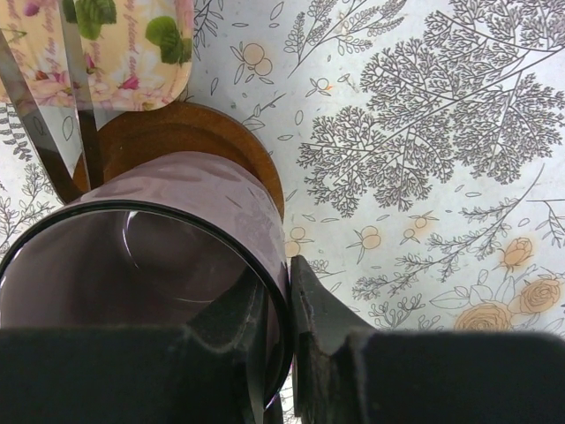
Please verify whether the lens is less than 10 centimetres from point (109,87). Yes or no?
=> no
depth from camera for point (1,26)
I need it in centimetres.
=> 17.0 centimetres
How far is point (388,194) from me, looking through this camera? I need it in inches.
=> 8.4 inches
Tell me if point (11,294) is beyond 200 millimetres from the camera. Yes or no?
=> no
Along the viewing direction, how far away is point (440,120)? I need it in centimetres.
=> 20.0 centimetres
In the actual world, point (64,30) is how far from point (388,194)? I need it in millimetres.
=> 179 millimetres
